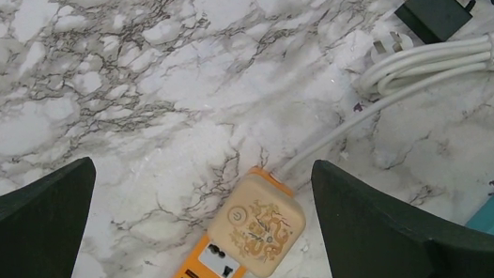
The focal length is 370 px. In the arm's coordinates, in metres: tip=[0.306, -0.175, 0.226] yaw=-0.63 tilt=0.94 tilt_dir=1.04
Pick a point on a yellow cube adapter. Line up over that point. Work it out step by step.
Yellow cube adapter: at (258, 223)
Where the gripper would land: (241, 153)
Gap right in the picture ≈ 0.019 m
Gap up in the picture ≈ -0.048 m
Picture right, in the arm's axes = (cos(yaw), sin(yaw)) = (cos(-0.63), sin(-0.63)) = (0.808, -0.589)
Picture up, in the arm's axes = (-sin(yaw), cos(yaw)) = (0.589, 0.808)
Move = gap right × picture right + gap up × picture up = 0.019 × (0.808, -0.589) + (-0.048) × (0.589, 0.808) = (-0.013, -0.050) m
New position = tip + move = (0.306, -0.175) + (-0.013, -0.050) = (0.293, -0.225) m
Distance to move = √((-0.013)² + (-0.050)²) = 0.052 m
Lined up before moving (within 0.02 m)? 0.052 ≥ 0.02, so no
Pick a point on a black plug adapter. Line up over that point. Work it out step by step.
Black plug adapter: at (432, 12)
Where the gripper would land: (241, 153)
Gap right in the picture ≈ 0.167 m
Gap up in the picture ≈ 0.121 m
Picture right, in the arm's axes = (cos(yaw), sin(yaw)) = (cos(-0.63), sin(-0.63)) = (0.808, -0.589)
Picture up, in the arm's axes = (-sin(yaw), cos(yaw)) = (0.589, 0.808)
Move = gap right × picture right + gap up × picture up = 0.167 × (0.808, -0.589) + 0.121 × (0.589, 0.808) = (0.206, -0.001) m
New position = tip + move = (0.306, -0.175) + (0.206, -0.001) = (0.512, -0.176) m
Distance to move = √(0.206² + (-0.001)²) = 0.206 m
Lined up before moving (within 0.02 m)? 0.206 ≥ 0.02, so no
